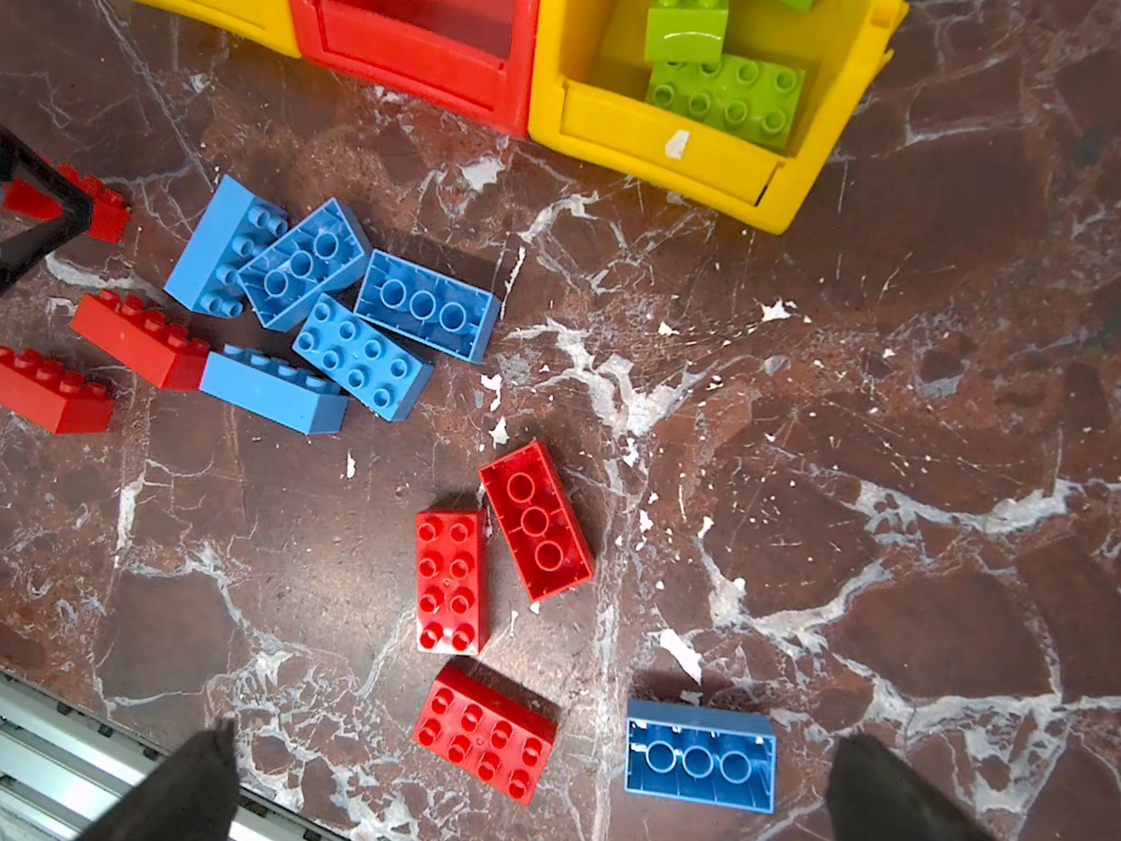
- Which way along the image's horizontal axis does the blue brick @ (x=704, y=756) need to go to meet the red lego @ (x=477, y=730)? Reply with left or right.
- Left
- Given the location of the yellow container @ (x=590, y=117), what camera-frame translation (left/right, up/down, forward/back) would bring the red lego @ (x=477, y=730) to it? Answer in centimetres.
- Right: 5.0 cm, then up: 26.0 cm, then back: 3.6 cm
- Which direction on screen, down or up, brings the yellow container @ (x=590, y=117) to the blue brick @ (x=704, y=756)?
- Down
